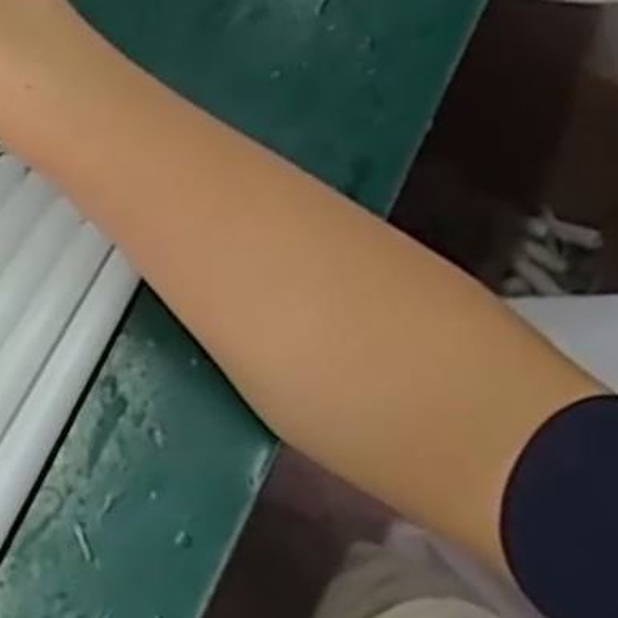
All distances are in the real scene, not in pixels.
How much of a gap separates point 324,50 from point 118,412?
145mm

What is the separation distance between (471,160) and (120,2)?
677 mm

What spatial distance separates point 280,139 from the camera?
14.73 inches

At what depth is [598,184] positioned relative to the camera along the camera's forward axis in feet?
3.421

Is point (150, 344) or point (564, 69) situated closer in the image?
point (150, 344)

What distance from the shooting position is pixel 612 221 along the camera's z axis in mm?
1059

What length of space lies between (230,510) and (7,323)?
0.087 m

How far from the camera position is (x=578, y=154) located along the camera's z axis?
1043mm

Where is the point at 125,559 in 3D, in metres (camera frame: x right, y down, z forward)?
(-0.054, 0.072, 0.324)

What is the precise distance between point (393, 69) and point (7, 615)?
0.215 m

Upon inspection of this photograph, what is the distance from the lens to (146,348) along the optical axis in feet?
1.120

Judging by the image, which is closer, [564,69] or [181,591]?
[181,591]

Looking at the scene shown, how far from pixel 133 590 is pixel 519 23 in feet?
2.291

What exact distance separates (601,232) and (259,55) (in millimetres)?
765

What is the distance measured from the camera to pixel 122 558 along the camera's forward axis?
324mm

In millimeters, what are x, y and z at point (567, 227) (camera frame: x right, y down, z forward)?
(246, -81, 1122)

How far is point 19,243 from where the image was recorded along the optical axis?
338 mm

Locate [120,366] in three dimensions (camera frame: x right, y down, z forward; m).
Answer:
(-0.058, 0.018, 0.340)

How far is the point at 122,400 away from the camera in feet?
1.105

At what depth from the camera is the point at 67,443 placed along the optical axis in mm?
331
